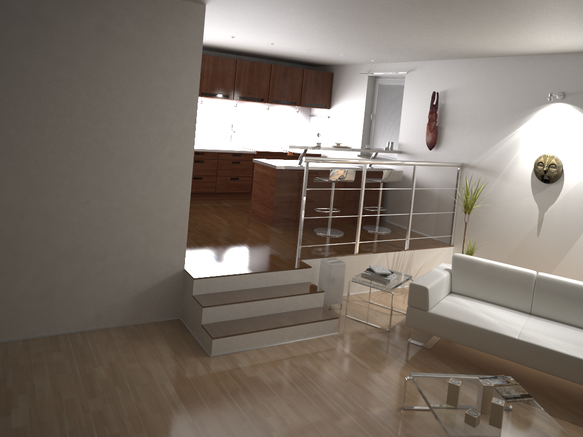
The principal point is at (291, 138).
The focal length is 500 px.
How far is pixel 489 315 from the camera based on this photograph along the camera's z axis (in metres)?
4.16

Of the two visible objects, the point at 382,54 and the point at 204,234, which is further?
the point at 382,54

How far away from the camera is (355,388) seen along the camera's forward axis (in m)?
3.60

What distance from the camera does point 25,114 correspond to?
372cm

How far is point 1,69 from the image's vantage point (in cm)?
362

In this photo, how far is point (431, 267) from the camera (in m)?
6.11

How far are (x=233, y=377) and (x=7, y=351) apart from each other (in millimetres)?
1680

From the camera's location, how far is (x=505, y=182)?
5.68m

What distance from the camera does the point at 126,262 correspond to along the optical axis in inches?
166

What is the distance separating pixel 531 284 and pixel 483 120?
2.22 m

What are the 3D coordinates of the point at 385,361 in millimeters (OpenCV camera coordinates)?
(759, 1806, 4038)

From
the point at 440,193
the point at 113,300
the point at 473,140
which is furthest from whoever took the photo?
the point at 440,193

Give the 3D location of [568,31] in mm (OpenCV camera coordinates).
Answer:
(2244, -874, 4040)

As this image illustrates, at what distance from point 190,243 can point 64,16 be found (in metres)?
2.61

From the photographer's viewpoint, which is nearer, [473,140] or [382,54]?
[473,140]

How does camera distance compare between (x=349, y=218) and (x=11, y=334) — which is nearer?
(x=11, y=334)

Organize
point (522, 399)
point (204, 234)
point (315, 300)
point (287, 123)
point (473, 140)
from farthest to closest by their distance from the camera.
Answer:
point (287, 123), point (473, 140), point (204, 234), point (315, 300), point (522, 399)

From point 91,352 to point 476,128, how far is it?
4739 millimetres

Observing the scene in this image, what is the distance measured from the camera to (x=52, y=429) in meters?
2.87

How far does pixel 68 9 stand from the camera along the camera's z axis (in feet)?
12.5

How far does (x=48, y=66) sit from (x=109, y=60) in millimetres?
442

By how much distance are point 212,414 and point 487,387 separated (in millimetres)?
1697

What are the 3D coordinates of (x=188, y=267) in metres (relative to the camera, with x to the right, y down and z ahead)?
(-0.94, 1.17, 4.53)
